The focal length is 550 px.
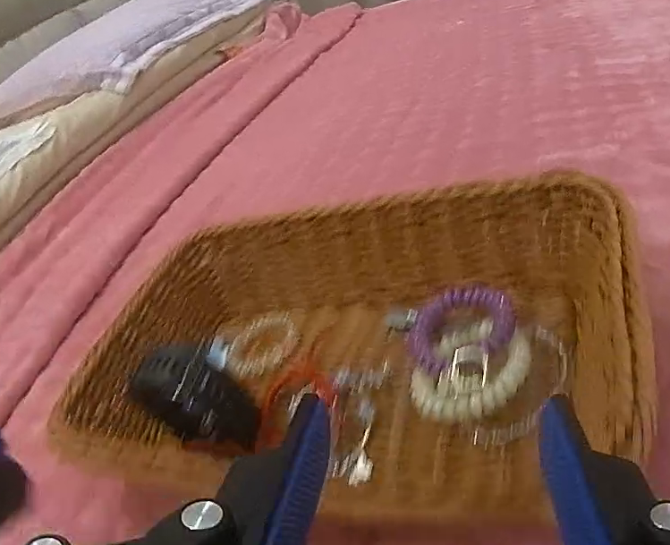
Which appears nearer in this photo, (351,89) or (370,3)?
(351,89)

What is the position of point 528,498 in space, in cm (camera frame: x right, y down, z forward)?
(5.3, 6.5, 14.0)

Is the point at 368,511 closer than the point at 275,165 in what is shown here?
Yes

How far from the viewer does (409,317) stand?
0.28 metres

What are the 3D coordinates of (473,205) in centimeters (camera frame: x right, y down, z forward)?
(7.2, -3.6, 28.2)

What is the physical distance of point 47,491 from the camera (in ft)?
1.01

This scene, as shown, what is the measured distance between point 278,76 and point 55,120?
37.4 centimetres

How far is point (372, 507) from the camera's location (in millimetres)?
159

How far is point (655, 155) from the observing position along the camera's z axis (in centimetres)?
34.4

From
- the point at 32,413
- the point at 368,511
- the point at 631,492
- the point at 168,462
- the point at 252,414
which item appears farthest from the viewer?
the point at 32,413

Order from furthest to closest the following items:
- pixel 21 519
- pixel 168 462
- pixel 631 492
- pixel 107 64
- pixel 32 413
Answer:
pixel 107 64
pixel 32 413
pixel 21 519
pixel 168 462
pixel 631 492

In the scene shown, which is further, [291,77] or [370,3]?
[370,3]

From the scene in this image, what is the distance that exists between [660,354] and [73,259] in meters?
0.56

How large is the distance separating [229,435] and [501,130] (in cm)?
35.2

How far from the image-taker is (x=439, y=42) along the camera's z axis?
791 millimetres

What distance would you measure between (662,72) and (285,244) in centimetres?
41.3

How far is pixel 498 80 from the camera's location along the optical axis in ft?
1.86

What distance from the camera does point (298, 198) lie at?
0.49m

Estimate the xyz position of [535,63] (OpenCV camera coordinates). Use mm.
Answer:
(224, -246, 578)

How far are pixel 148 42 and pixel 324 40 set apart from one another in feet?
1.13

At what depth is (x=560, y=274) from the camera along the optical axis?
0.27 metres

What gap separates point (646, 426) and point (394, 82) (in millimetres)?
620

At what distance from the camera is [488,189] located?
0.917 feet
